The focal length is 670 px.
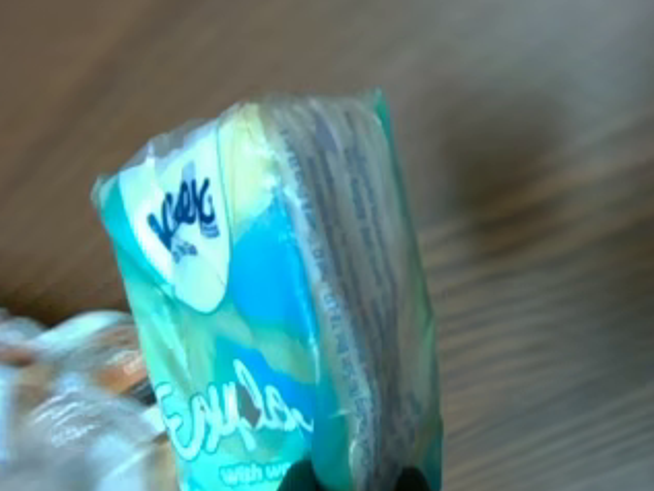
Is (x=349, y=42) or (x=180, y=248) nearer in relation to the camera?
(x=180, y=248)

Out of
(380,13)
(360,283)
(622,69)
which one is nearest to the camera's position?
(360,283)

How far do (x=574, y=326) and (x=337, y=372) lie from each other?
159mm

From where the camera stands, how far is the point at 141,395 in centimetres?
28.1

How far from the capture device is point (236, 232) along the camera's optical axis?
0.08 meters

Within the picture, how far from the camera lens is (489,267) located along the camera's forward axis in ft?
0.73

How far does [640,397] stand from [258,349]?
0.17 meters

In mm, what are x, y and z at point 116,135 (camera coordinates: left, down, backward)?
(82, -43, -271)

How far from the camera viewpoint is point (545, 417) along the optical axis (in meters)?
0.23

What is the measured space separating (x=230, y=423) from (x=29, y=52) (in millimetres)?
235

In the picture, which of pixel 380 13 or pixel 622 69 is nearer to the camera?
pixel 622 69

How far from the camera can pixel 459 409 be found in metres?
0.24

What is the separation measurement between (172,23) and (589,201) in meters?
0.16

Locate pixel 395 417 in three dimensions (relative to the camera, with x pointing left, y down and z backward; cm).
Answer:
(-0.9, 2.3, -8.7)

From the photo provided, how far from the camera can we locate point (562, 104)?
0.667 feet

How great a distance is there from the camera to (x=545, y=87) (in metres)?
0.20

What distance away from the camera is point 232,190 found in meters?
0.08

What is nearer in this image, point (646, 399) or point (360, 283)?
point (360, 283)

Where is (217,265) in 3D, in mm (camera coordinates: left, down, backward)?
(14, 3, -88)

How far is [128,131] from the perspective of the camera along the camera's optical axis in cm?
26.9

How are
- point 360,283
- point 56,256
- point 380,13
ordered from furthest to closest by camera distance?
1. point 56,256
2. point 380,13
3. point 360,283

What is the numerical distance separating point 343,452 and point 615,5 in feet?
0.56

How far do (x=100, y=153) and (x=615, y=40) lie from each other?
19.6cm
